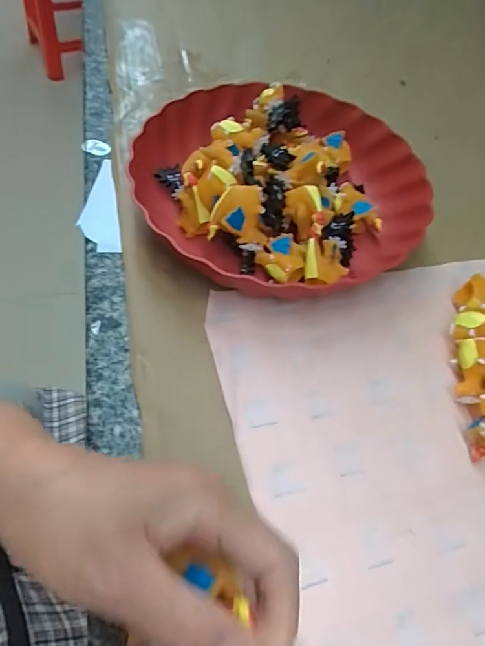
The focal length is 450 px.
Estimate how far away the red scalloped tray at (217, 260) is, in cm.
38.2
